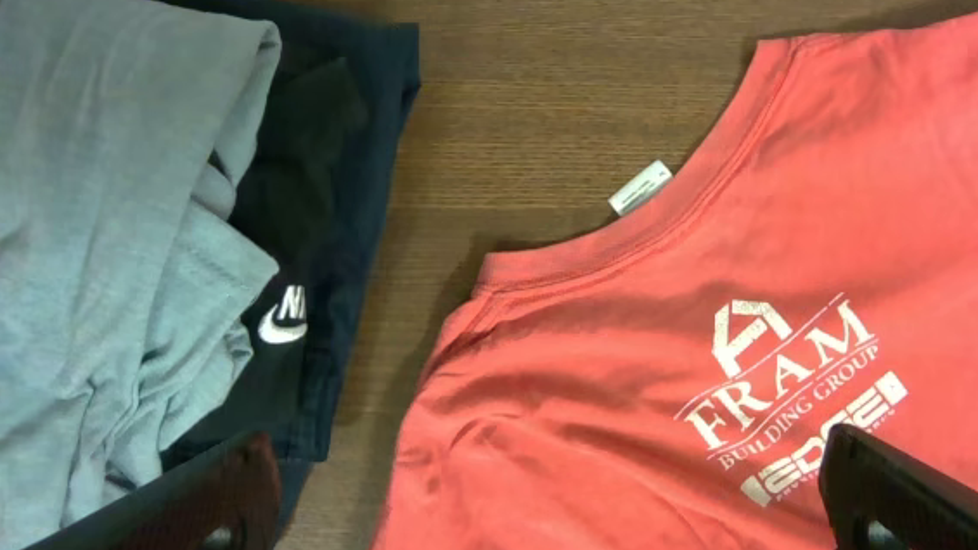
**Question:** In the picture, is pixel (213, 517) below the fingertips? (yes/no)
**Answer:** yes

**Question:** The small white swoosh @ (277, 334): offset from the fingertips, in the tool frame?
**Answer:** left by 11.5 centimetres, down by 6.0 centimetres, forward by 12.6 centimetres

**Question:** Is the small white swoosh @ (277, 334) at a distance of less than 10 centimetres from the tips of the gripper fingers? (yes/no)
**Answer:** no

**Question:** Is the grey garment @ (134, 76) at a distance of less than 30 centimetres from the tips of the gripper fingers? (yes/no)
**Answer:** yes

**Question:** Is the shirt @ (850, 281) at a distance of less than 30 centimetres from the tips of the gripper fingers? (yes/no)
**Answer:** yes

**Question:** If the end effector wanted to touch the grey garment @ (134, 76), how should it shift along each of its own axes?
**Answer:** left by 14.7 centimetres, up by 4.3 centimetres, forward by 13.3 centimetres

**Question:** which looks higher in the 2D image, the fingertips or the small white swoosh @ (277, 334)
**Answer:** the small white swoosh @ (277, 334)

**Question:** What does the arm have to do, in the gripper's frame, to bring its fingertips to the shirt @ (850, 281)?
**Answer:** right by 15.0 centimetres, down by 6.1 centimetres, forward by 17.6 centimetres

